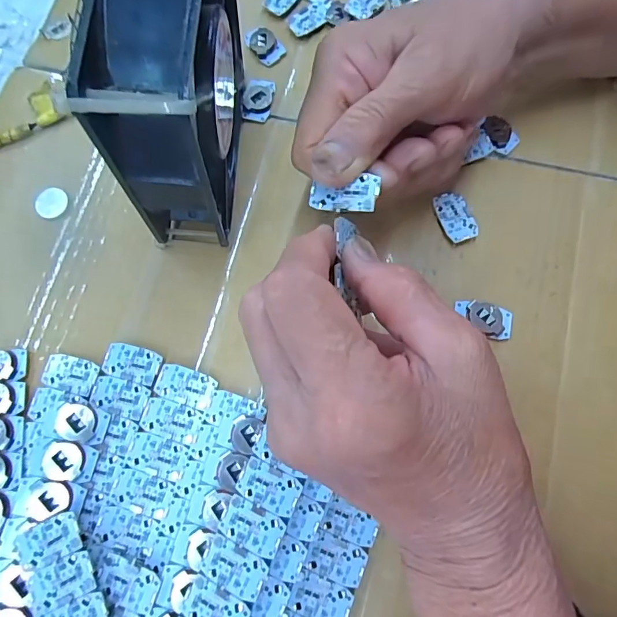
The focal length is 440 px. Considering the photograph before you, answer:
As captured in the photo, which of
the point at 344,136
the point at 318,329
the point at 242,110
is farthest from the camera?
the point at 242,110

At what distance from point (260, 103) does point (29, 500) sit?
0.818 ft

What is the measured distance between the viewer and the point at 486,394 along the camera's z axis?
14.3cm

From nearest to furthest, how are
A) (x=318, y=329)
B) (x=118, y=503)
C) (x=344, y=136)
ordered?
(x=318, y=329), (x=344, y=136), (x=118, y=503)

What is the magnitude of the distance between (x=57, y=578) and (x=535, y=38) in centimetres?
33.0

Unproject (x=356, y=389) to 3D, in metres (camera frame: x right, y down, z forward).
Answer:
(0.013, 0.022, 0.119)

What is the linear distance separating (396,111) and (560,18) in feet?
0.339

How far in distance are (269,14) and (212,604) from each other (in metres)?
0.340

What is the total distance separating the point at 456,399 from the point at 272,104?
0.220 m

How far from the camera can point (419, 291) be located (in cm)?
15.7

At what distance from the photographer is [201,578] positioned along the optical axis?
0.645 feet

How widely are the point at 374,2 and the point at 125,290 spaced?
244mm

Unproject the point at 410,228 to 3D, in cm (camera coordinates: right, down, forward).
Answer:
(5.9, -4.6, 25.3)

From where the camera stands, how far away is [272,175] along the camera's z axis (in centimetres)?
26.5

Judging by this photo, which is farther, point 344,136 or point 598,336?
point 598,336

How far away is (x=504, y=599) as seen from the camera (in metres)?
0.141

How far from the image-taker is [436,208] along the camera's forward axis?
0.822 ft

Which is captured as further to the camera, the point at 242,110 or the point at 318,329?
the point at 242,110

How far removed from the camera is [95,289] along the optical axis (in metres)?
0.252

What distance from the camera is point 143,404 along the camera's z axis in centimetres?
22.7

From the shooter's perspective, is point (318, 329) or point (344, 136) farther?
point (344, 136)

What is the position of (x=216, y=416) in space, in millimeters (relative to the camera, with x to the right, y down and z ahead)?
(-46, 55, 223)

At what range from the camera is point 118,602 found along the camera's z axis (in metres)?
0.197
